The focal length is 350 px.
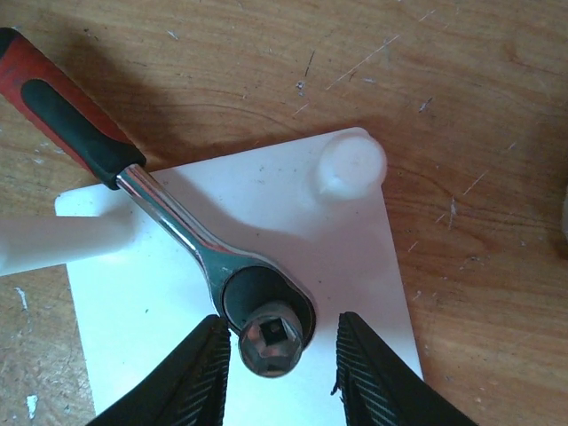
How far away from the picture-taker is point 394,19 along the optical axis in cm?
14.1

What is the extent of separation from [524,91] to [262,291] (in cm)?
13.2

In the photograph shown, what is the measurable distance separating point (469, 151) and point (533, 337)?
0.08m

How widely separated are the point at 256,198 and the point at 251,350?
0.178ft

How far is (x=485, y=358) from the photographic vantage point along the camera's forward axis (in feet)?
0.45

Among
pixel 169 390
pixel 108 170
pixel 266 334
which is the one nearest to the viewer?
pixel 169 390

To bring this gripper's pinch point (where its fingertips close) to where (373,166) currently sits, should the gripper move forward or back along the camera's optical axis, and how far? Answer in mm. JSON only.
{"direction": "back", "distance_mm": 30}

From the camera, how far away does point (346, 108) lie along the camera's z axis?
0.461 ft

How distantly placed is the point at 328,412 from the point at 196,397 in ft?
0.25

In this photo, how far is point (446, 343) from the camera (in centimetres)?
13.8

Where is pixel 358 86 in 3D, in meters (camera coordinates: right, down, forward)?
(0.032, -0.051, 0.141)

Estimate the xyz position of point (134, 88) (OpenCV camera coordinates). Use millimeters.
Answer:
(-61, -51, 143)

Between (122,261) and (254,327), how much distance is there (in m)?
0.06

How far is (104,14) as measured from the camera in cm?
14.4

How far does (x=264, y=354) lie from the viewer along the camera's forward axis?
90mm

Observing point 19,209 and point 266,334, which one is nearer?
point 266,334

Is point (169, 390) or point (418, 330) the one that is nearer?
point (169, 390)

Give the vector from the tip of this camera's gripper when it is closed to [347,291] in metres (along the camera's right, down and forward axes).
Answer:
(0.023, -0.004, 0.028)

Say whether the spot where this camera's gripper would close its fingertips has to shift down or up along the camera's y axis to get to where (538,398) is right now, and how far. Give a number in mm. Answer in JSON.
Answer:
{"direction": "down", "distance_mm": 42}

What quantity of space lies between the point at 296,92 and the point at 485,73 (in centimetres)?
7.7

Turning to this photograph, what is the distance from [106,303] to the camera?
0.413 ft

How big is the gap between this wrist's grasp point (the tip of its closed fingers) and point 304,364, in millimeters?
36

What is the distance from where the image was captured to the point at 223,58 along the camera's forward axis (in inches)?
5.60

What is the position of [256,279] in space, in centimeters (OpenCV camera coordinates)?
(-0.8, 2.2, 11.2)

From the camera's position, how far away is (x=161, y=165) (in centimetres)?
14.2

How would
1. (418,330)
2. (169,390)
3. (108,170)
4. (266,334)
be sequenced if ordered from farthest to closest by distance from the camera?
(418,330) > (108,170) > (266,334) > (169,390)

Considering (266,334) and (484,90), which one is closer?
(266,334)
